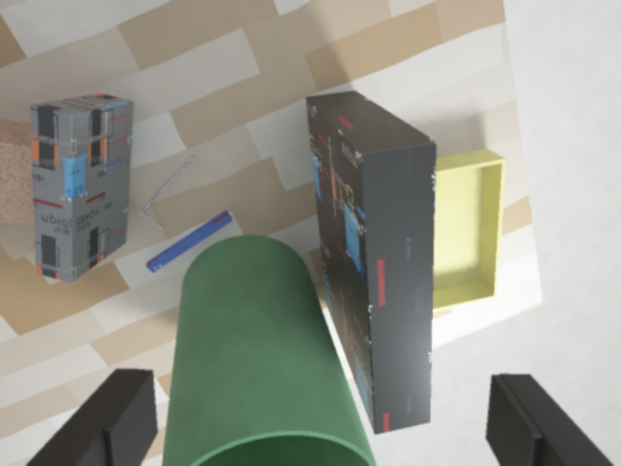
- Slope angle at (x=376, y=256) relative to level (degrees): 0
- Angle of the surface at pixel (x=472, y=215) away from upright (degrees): 90
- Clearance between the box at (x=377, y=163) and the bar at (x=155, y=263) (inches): 3.1
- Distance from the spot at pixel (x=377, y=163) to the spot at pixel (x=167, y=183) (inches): 8.6
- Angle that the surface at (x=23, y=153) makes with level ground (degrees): 0
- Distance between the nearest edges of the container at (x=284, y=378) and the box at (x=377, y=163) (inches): 0.5
